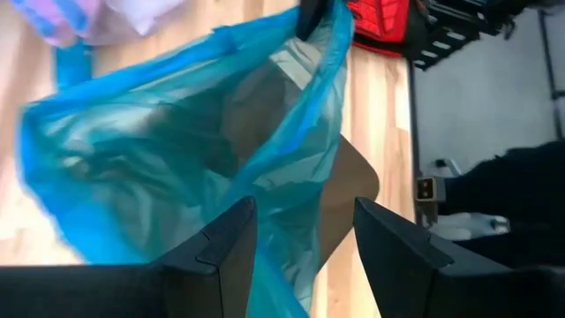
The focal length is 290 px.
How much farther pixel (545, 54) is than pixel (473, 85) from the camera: 34.5 cm.
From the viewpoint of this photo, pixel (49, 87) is 40.0 cm away.
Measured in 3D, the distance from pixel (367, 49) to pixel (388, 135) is 18.8 cm.
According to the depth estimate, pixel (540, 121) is 201.0 cm from the camera.
